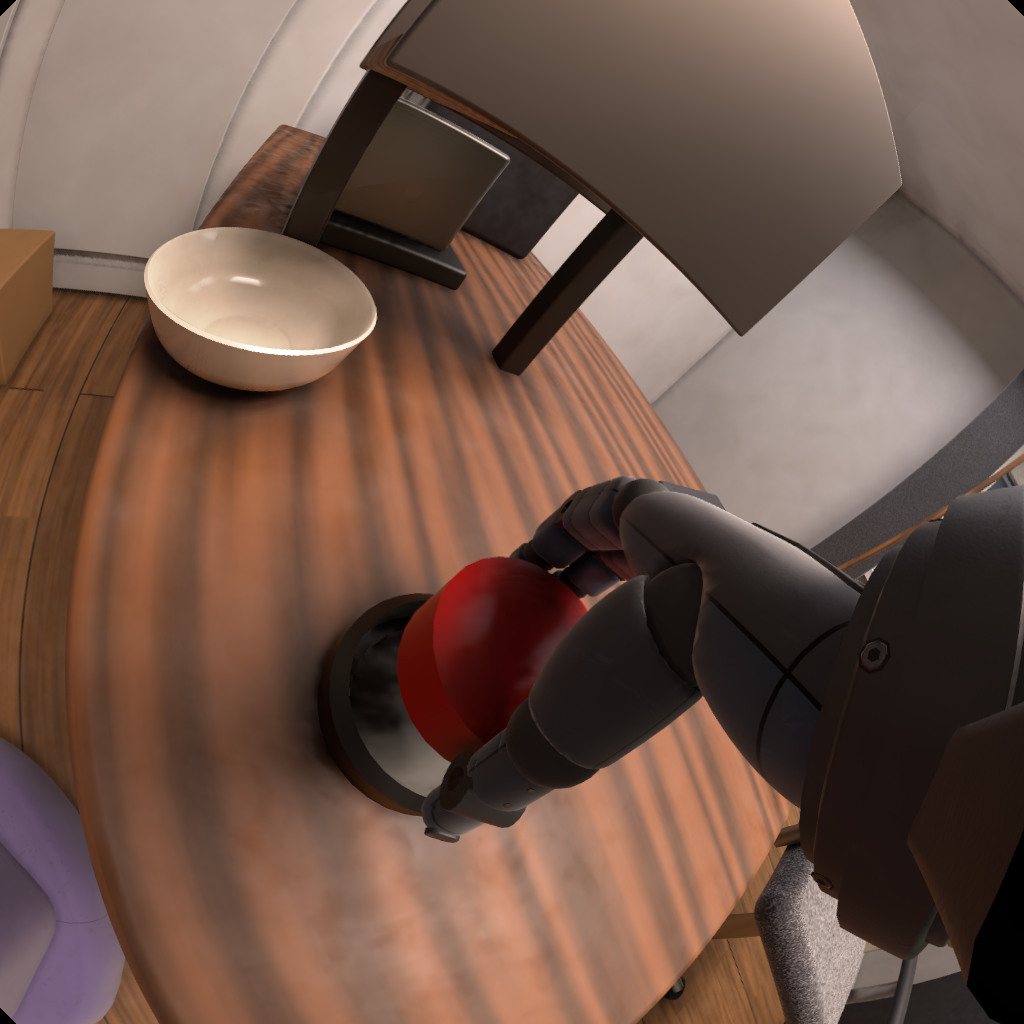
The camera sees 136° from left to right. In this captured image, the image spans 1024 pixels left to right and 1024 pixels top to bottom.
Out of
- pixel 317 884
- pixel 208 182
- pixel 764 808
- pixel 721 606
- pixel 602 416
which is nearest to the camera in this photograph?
pixel 721 606

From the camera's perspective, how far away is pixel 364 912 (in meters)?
0.106

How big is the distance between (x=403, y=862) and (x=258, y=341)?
11.77 inches

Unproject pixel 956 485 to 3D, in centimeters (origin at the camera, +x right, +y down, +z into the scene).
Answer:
(209.1, -12.5, 124.1)

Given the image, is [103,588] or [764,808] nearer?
[103,588]

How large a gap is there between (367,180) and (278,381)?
12.76 inches

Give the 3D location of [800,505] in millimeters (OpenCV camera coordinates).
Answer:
(1694, -38, 2132)

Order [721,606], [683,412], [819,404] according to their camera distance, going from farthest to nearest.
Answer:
[683,412] → [819,404] → [721,606]

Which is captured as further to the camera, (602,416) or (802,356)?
(802,356)

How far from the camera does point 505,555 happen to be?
272 mm

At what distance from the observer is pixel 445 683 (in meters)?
0.106

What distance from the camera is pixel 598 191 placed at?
0.173 metres

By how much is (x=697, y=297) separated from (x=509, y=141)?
2.324m

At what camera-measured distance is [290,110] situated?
2.391 ft

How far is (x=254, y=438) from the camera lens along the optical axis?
0.203 m

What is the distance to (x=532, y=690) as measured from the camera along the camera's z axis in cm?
8.4

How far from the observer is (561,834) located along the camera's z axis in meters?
0.175

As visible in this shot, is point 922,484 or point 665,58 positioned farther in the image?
point 922,484

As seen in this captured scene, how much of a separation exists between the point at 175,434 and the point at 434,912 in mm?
253

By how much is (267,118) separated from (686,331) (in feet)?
8.039

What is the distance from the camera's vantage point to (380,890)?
11.6 centimetres

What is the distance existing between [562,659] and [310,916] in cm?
14.7

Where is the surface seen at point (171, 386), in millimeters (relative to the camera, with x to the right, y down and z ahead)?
(-191, -71, 181)
